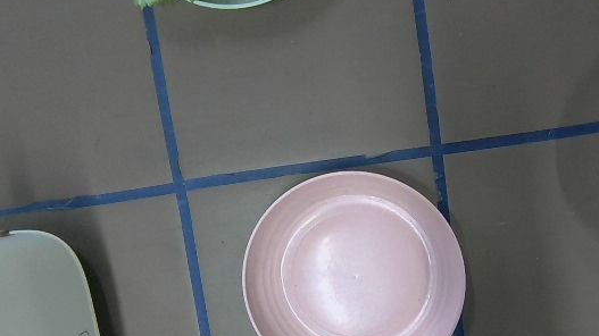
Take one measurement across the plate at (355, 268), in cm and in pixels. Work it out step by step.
True span ≈ 20.3 cm
Opposite edges: (243, 280), (464, 280)
Span in the image = 464 - 243 = 221 px
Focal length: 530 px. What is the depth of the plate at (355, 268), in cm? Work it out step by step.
Distance = focal length * true span / span in the image = 530 * 20.3 / 221 = 48.7 cm
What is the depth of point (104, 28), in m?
0.48
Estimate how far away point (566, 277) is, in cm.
48.8
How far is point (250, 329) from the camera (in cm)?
51.3
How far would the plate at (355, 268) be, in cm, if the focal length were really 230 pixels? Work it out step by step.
Distance = focal length * true span / span in the image = 230 * 20.3 / 221 = 21.1 cm
